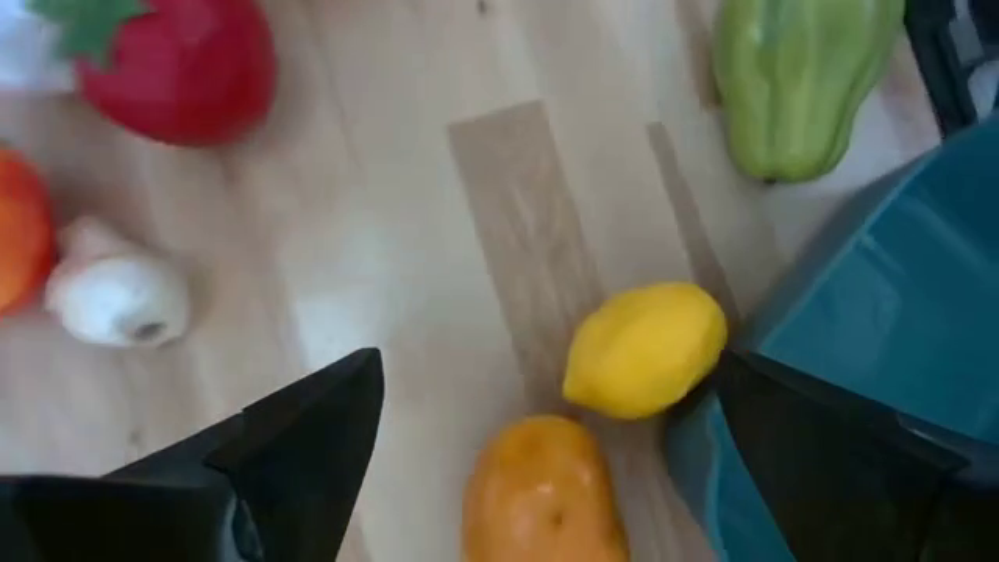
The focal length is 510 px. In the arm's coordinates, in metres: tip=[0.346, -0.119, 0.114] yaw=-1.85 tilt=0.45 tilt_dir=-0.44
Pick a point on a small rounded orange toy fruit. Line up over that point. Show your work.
Small rounded orange toy fruit: at (537, 487)
Spot straight below the gripper: (508, 356)
Gap right in the picture ~ 0.006 m
Gap up in the picture ~ -0.043 m
Picture right, in the arm's axes = (cos(yaw), sin(yaw)) = (cos(-1.85), sin(-1.85)) = (-0.276, -0.961)
Picture up, in the arm's axes = (-sin(yaw), cos(yaw)) = (0.961, -0.276)
Move = gap right * picture right + gap up * picture up = 0.006 * (-0.276, -0.961) + (-0.043) * (0.961, -0.276) = (-0.043, 0.006) m
Target = tip + move = (0.346, -0.119) + (-0.043, 0.006) = (0.303, -0.113) m
Distance to move = sqrt((-0.043)**2 + 0.006**2) = 0.043 m
Lined up already (within 0.02 m)? 0.043 >= 0.02, so no
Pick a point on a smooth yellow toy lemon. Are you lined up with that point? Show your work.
Smooth yellow toy lemon: at (643, 347)
Spot straight below the gripper: (508, 356)
Gap right in the picture ~ 0.047 m
Gap up in the picture ~ 0.004 m
Picture right, in the arm's axes = (cos(yaw), sin(yaw)) = (cos(-1.85), sin(-1.85)) = (-0.276, -0.961)
Picture up, in the arm's axes = (-sin(yaw), cos(yaw)) = (0.961, -0.276)
Move = gap right * picture right + gap up * picture up = 0.047 * (-0.276, -0.961) + 0.004 * (0.961, -0.276) = (-0.009, -0.046) m
Target = tip + move = (0.346, -0.119) + (-0.009, -0.046) = (0.337, -0.165) m
Distance to move = sqrt((-0.009)**2 + (-0.046)**2) = 0.047 m
Lined up (within 0.02 m)? 0.047 >= 0.02, so no
